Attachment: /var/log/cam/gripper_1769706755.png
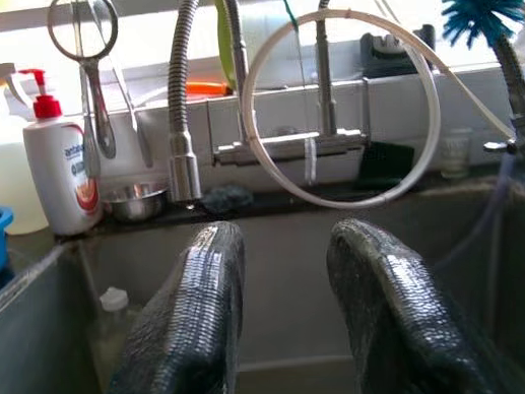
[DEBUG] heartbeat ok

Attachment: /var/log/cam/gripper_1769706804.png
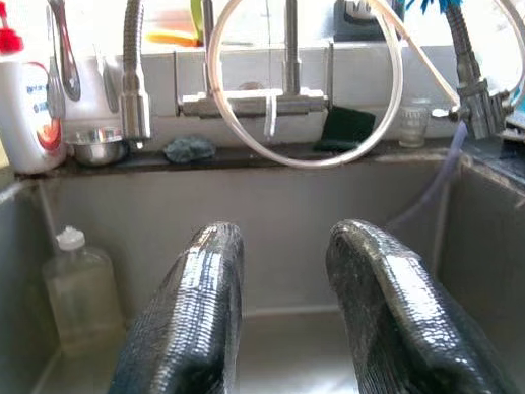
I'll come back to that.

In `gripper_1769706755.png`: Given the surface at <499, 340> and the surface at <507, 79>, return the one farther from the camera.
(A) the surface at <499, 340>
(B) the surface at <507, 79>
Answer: A
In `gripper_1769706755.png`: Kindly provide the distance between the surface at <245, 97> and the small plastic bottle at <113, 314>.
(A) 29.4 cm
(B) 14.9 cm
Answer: A
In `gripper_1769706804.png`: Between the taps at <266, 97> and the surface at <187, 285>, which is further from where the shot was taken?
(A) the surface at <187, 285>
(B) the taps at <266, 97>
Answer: B
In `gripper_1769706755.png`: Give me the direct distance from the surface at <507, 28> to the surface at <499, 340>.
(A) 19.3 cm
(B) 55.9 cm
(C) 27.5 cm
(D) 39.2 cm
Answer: D
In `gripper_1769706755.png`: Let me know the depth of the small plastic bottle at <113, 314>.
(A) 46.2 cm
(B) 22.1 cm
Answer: A
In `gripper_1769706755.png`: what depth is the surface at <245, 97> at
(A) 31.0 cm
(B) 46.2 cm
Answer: B
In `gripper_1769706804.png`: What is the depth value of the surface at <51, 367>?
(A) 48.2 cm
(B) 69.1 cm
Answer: A
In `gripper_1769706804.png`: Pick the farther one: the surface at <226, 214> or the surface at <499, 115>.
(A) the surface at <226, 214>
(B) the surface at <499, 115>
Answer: A
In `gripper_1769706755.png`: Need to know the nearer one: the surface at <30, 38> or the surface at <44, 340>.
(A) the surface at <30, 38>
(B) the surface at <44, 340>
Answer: B
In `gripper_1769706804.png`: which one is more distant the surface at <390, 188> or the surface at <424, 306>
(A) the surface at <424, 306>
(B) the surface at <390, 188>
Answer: B
